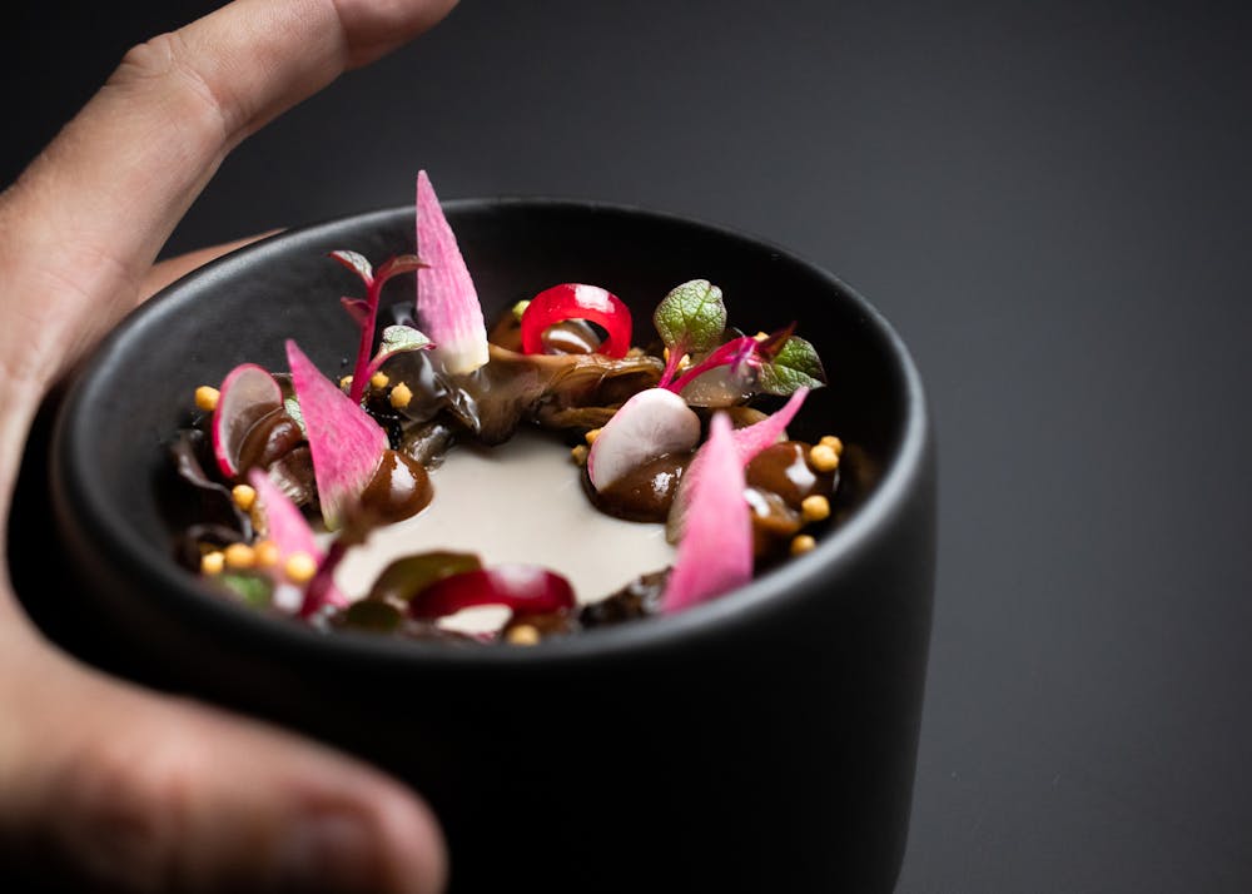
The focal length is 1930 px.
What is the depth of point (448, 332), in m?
0.273
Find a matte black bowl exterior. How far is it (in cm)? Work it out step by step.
Location: (596, 708)
Edges: (76, 388), (915, 739)
Size in pixels = sqrt((915 - 76)^2 + (739 - 388)^2) = 909 px
Real size: about 10.1 cm
Depth = focal length * real size / size in pixels = 1930 * 10.1 / 909 = 21.4 cm
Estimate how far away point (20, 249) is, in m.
0.260
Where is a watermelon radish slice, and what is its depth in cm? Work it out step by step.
Location: (445, 288)
Edges: (420, 173), (465, 371)
Size in pixels = sqrt((465 - 420)^2 + (371 - 173)^2) = 203 px
Real size: about 2.8 cm
Depth = focal length * real size / size in pixels = 1930 * 2.8 / 203 = 26.6 cm
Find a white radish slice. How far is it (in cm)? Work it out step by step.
Location: (641, 435)
Edges: (587, 470), (687, 406)
Size in pixels = sqrt((687 - 587)^2 + (470 - 406)^2) = 119 px
Real size: about 1.6 cm
Depth = focal length * real size / size in pixels = 1930 * 1.6 / 119 = 25.9 cm
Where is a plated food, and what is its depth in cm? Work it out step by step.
Location: (491, 392)
Edges: (180, 477), (836, 437)
Size in pixels = sqrt((836 - 180)^2 + (477 - 437)^2) = 657 px
Real size: about 8.7 cm
Depth = focal length * real size / size in pixels = 1930 * 8.7 / 657 = 25.6 cm
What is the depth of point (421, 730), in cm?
19.9
